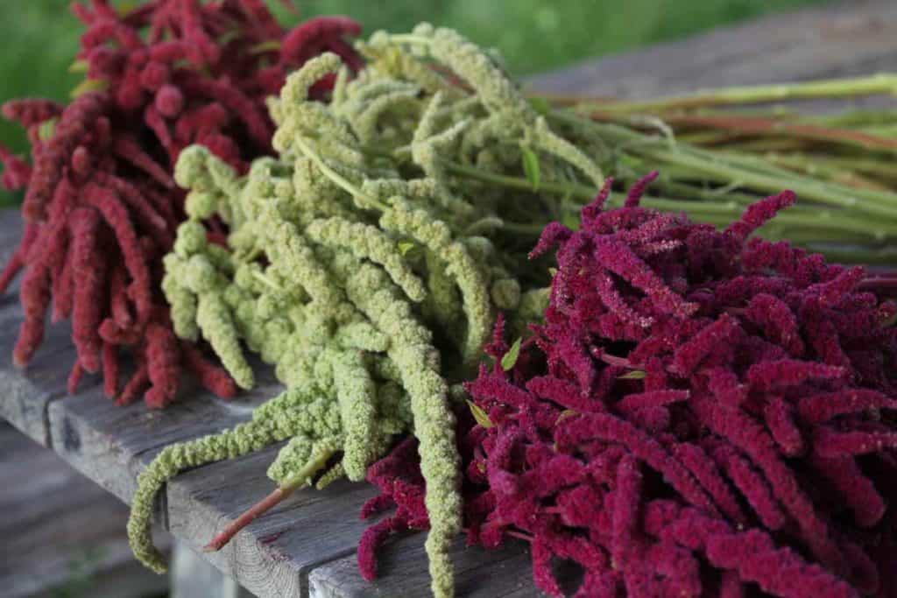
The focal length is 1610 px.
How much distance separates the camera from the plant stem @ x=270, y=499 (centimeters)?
About 144.2 cm.
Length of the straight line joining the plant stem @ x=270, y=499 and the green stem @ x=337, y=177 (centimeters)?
About 31.1 cm.
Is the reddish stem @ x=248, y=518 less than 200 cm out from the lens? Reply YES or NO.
YES.
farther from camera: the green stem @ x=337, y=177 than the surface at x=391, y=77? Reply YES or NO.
NO.
